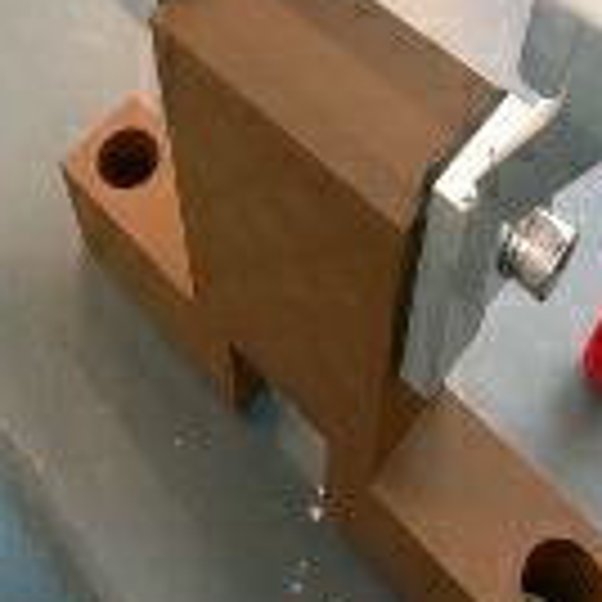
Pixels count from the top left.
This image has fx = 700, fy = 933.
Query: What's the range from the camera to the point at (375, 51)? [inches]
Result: 5.0 inches, roughly.
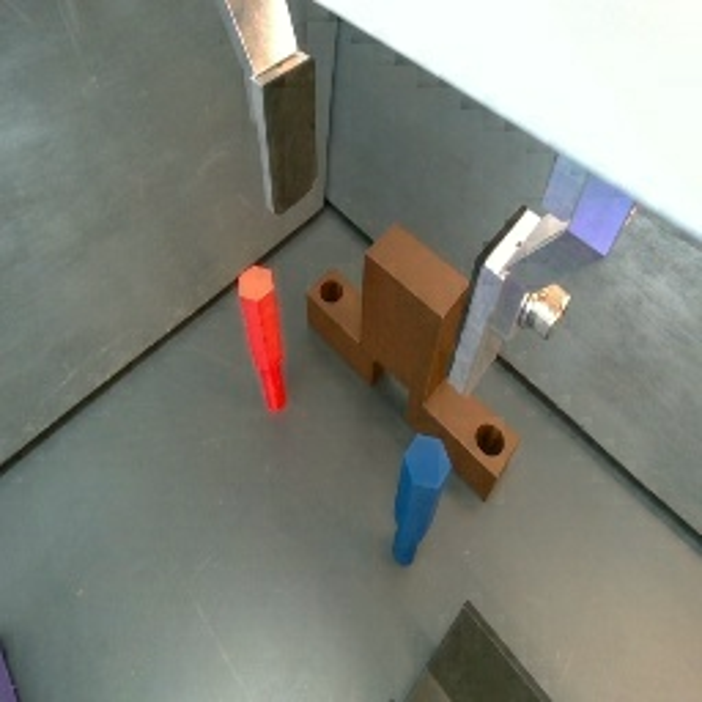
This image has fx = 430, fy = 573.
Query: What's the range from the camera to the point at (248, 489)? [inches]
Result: 12.0 inches, roughly.
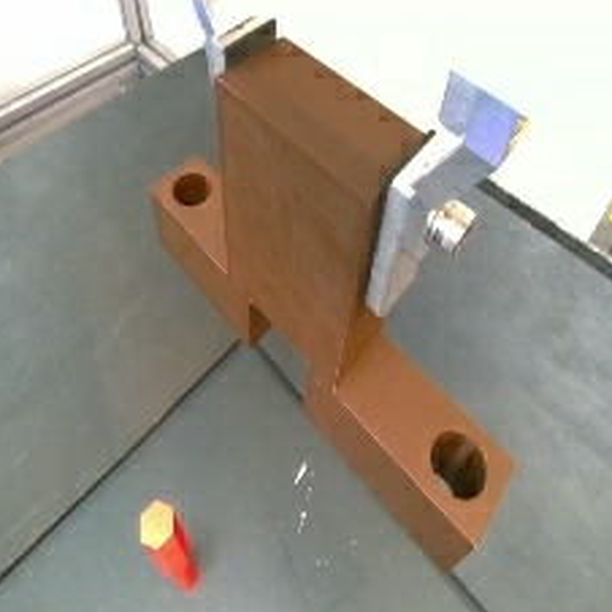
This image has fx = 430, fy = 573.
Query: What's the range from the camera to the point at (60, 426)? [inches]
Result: 13.3 inches, roughly.
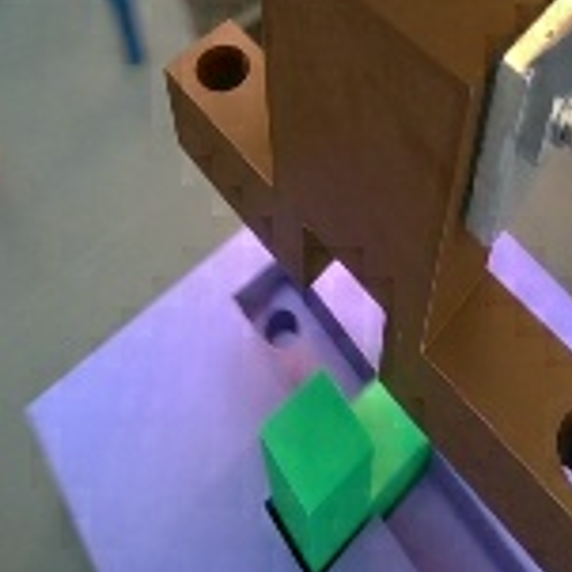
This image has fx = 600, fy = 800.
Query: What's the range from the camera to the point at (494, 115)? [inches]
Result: 4.4 inches, roughly.
